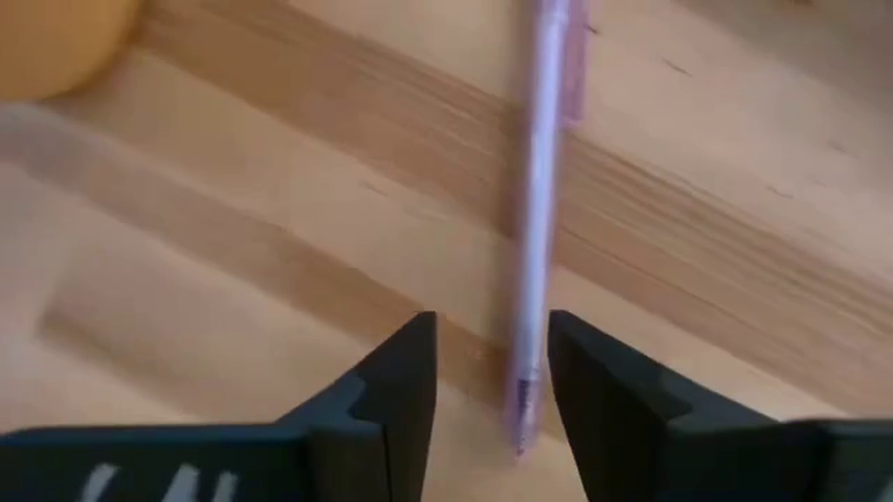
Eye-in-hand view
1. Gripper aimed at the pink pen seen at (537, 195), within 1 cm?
no
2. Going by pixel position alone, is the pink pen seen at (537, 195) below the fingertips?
no
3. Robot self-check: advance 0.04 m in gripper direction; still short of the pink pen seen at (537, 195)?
no
